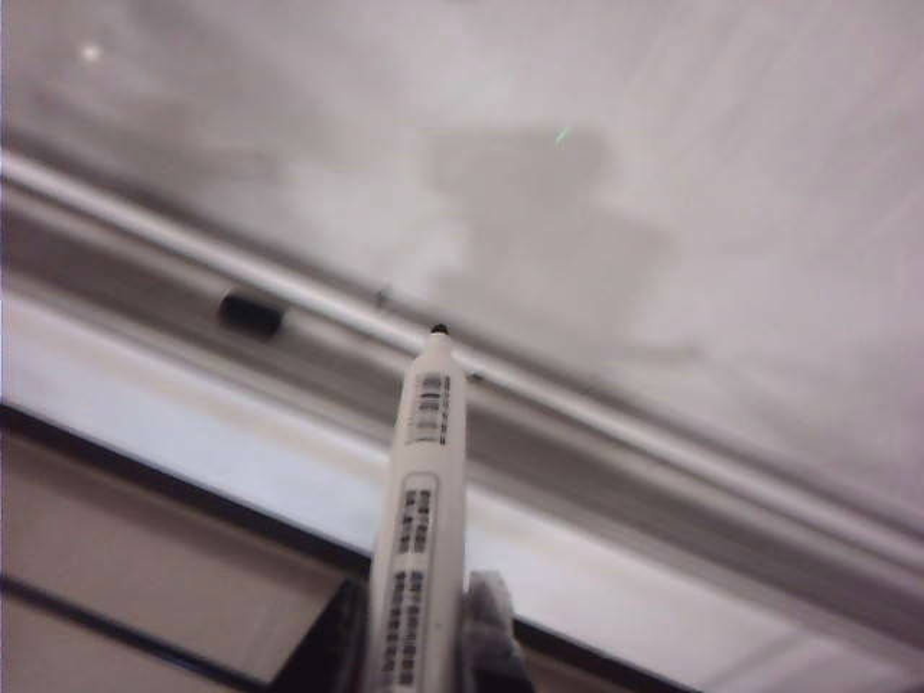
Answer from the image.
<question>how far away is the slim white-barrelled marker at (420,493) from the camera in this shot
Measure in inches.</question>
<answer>Around 4.4in.</answer>
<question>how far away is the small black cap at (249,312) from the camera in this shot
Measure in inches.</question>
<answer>Around 14.9in.</answer>
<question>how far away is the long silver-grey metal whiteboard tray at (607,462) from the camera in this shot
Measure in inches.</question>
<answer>Around 15.7in.</answer>
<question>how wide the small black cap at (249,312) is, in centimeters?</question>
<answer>2.1cm</answer>
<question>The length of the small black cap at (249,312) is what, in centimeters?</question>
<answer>Estimated 3.6cm.</answer>
